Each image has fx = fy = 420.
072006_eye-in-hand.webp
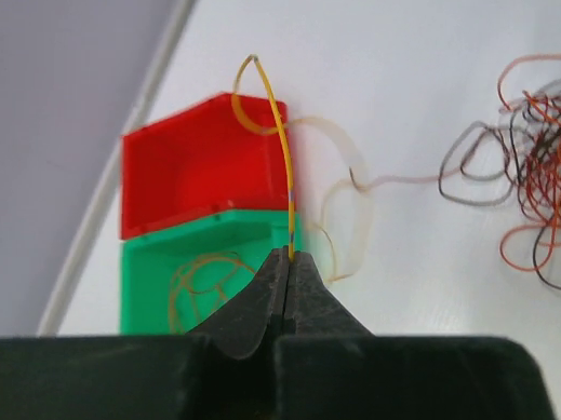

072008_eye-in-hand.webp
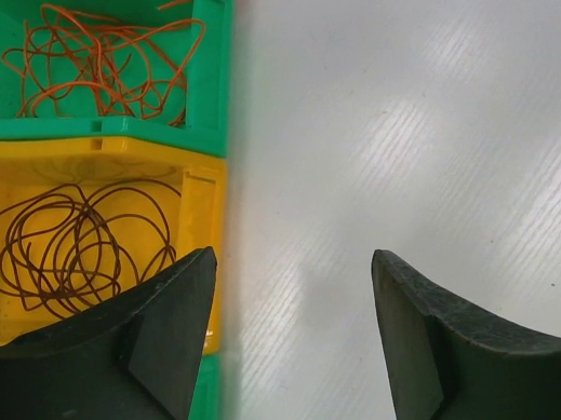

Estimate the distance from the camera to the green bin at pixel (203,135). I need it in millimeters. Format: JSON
{"estimate_mm": 261}
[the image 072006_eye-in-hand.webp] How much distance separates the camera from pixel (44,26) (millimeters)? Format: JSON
{"estimate_mm": 490}
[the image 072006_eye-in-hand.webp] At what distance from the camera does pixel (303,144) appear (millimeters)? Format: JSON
{"estimate_mm": 453}
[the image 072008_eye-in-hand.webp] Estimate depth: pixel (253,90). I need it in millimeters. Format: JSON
{"estimate_mm": 305}
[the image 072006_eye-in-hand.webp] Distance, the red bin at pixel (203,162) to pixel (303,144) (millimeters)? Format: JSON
{"estimate_mm": 128}
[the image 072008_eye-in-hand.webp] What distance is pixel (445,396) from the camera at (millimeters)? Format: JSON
{"estimate_mm": 73}
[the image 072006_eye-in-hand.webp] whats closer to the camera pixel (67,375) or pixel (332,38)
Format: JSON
{"estimate": "pixel (67,375)"}
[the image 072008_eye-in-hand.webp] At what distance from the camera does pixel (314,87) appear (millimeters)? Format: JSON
{"estimate_mm": 297}
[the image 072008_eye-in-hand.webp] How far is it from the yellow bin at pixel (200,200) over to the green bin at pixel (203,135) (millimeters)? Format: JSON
{"estimate_mm": 40}
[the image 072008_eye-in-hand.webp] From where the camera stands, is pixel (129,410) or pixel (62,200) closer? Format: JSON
{"estimate": "pixel (129,410)"}
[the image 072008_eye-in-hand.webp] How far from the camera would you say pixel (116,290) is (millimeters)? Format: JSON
{"estimate_mm": 291}
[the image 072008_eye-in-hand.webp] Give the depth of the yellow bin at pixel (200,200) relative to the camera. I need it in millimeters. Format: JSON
{"estimate_mm": 258}
